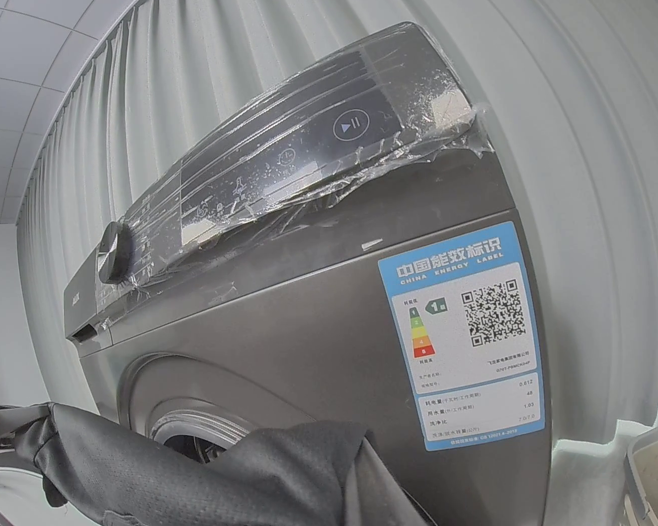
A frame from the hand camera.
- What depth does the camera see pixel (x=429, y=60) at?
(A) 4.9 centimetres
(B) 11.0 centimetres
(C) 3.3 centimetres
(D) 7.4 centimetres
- (B)
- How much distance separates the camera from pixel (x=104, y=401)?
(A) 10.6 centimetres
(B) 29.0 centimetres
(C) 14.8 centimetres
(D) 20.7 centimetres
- (B)
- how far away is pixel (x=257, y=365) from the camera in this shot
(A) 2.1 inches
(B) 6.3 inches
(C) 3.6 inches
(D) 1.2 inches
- (B)
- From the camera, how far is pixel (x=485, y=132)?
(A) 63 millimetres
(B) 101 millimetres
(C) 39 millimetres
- (B)
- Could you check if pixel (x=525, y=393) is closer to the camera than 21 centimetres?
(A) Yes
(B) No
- (A)
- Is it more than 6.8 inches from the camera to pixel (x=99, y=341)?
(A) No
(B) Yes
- (B)
